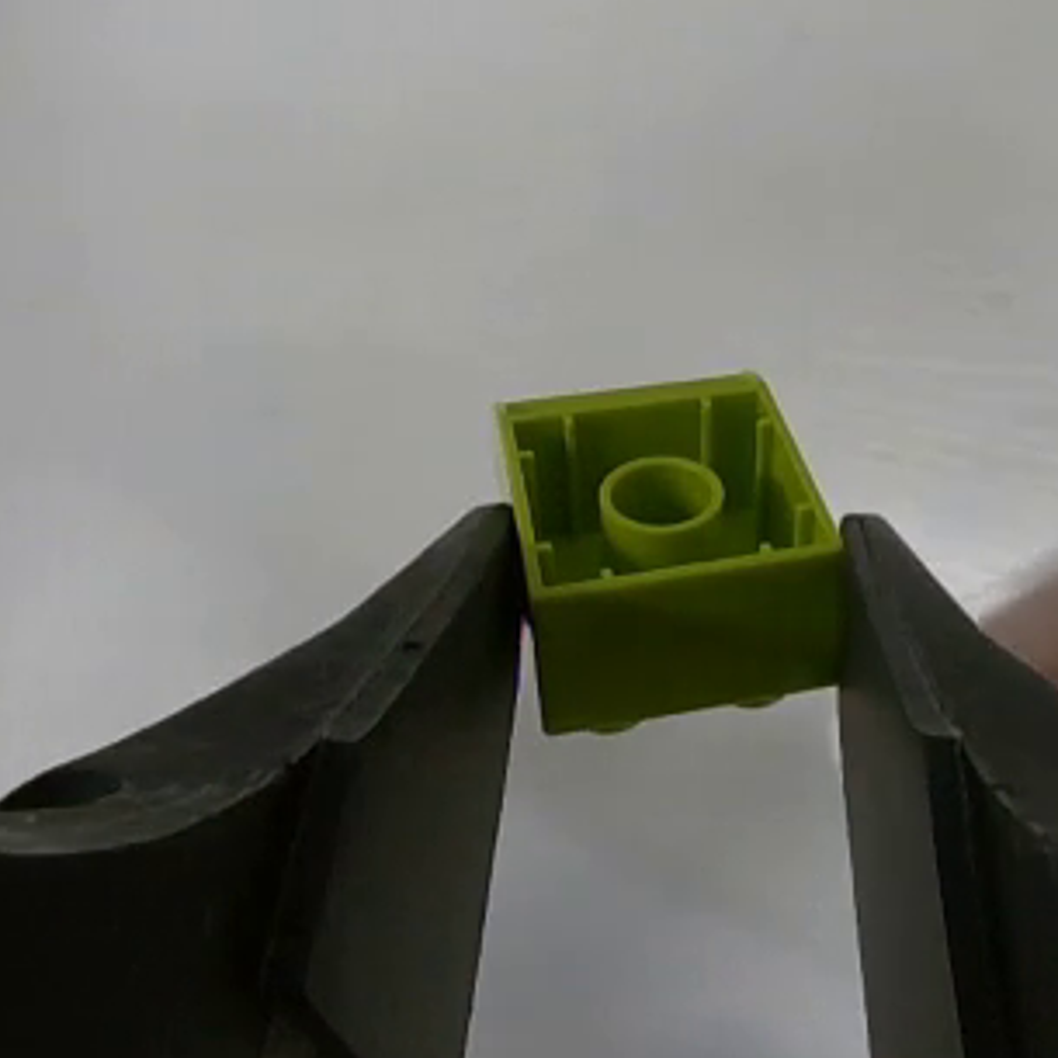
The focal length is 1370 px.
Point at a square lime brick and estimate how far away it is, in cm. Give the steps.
Position in the image: (681, 539)
Edges: (528, 572), (830, 526)
Span in the image = √((830 − 528)² + (572 − 526)²) = 305 px
Physical span ≈ 3.1 cm
Distance = focal length × physical span ÷ span in the image = 1370 × 3.1 ÷ 305 = 13.9 cm
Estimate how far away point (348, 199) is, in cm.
49.0
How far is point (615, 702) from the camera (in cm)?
13.5
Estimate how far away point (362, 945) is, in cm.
8.3
